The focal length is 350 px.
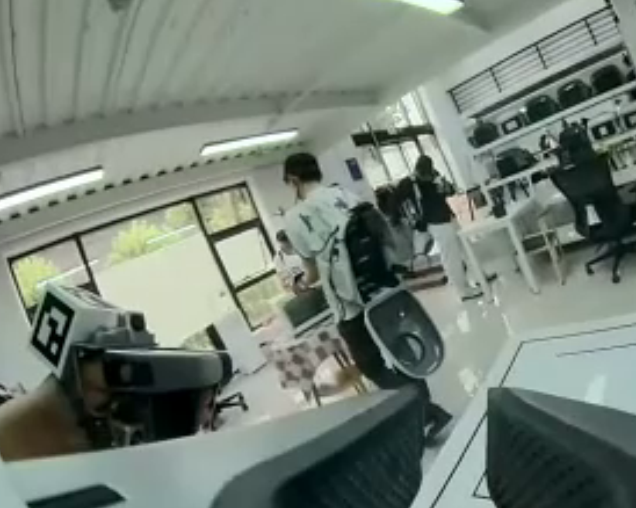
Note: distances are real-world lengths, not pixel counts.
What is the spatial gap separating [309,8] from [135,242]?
12.707 feet

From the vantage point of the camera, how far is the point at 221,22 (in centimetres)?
235.2

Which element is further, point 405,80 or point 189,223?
point 189,223

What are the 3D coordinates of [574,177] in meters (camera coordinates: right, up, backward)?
(1.829, 0.549, -2.049)

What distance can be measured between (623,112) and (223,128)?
4397 mm

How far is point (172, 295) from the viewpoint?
16.652 feet

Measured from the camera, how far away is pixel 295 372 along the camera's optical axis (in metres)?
2.315

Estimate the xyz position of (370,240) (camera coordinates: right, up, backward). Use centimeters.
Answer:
(24.7, 6.5, -171.1)

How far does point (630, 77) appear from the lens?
86.04 inches

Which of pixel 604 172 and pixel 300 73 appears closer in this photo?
pixel 604 172

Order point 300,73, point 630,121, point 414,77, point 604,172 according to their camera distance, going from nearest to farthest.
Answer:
point 604,172
point 630,121
point 300,73
point 414,77

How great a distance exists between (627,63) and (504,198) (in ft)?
6.445

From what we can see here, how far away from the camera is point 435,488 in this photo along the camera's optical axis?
54.3cm

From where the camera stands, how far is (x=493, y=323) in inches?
105.99

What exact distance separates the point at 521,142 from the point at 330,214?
9.076 feet

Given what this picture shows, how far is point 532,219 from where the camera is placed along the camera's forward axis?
2863 millimetres

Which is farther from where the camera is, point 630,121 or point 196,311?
point 196,311

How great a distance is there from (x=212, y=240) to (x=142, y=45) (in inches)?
126.99

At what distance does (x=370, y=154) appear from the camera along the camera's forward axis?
536.8 centimetres

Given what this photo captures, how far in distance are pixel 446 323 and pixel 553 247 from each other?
1.261 meters

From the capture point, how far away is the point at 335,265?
1683 millimetres

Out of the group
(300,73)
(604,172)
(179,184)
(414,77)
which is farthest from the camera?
(179,184)

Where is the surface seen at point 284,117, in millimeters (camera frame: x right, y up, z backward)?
(-447, 1565, -4065)
